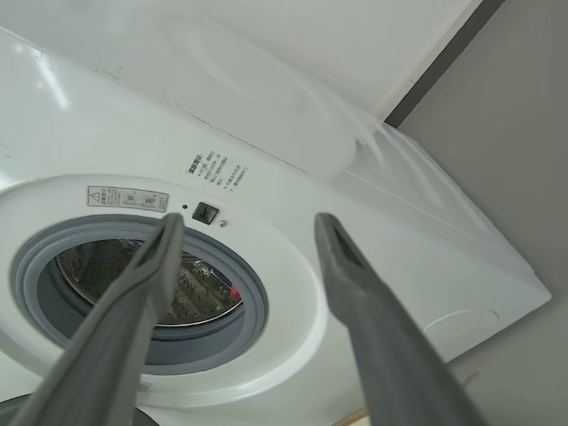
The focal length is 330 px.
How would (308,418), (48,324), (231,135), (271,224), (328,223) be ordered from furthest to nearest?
1. (308,418)
2. (48,324)
3. (271,224)
4. (231,135)
5. (328,223)

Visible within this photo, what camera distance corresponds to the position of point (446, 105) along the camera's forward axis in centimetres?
82.3

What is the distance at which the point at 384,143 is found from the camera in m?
0.641

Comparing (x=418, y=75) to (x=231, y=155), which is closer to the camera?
(x=231, y=155)

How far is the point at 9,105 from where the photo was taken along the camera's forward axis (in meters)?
0.238

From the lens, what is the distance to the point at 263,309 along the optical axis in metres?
0.456

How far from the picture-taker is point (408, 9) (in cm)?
77.1

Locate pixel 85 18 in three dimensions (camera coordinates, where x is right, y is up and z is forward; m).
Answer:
(-0.190, 0.187, 0.290)

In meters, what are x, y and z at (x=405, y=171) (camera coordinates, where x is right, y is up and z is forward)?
(0.189, 0.065, 0.545)

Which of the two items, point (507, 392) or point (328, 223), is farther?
point (507, 392)

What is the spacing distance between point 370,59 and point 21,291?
2.807 feet

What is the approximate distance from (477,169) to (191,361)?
2.086ft

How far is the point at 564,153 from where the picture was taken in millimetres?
552

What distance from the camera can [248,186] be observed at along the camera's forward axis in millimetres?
307

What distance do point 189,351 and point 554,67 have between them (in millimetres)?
810

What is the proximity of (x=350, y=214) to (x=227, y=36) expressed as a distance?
1.490 ft

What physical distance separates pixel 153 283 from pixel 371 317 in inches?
2.09

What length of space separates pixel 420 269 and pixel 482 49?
2.131 ft

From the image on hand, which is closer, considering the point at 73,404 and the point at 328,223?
the point at 73,404

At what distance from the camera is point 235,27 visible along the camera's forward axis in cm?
75.5

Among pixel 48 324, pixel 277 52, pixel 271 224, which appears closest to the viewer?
pixel 271 224

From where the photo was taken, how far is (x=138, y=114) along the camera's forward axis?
25.4 cm

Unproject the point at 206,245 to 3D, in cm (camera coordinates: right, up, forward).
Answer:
(-8.9, -3.8, 37.4)
